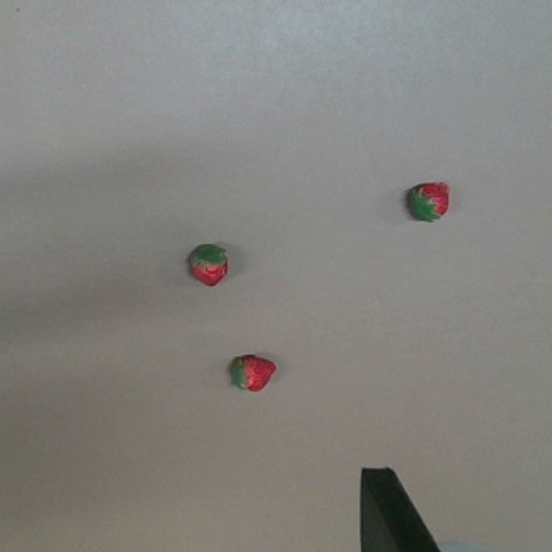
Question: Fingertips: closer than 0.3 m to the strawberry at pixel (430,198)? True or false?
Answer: false

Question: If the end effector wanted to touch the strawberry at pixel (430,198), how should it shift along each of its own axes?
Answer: 0.193 m to the right, 0.054 m up, 0.376 m forward

